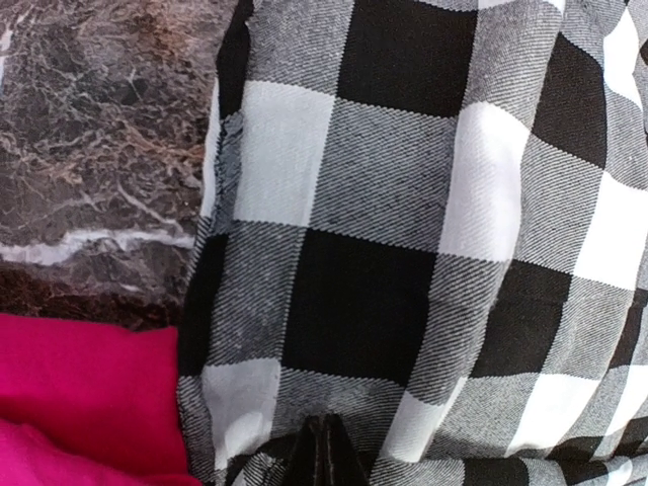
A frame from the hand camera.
**Estimate, in the real 3D scene, the distance from pixel x=356, y=365 to pixel x=159, y=255. (Unit: centimetres)**
6.7 cm

**Give the depth of pixel x=325, y=186 relative to the camera. (Unit: centimetres)**
Its depth is about 9.2 cm.

**Camera-to-pixel x=75, y=60 range in centimetres?**
9.1 cm, roughly.

**How far off is pixel x=511, y=219 from whoever took this picture in centimetres?**
7.9 cm or so.

**Estimate, in the real 3D scene, the distance from pixel x=430, y=415 to pixel x=248, y=139. (Unit: centimetres)**
Estimated: 9.0 cm.

**For this image, determine the depth of pixel x=159, y=255. (Unit: centimetres)**
9.9 cm, roughly.

**How far is pixel x=75, y=60 from pixel x=325, y=186 in centimetres?**
It comes to 10.1 cm.

**Estimate depth: pixel x=248, y=139. (Unit: centimetres)**
Around 8.9 cm.

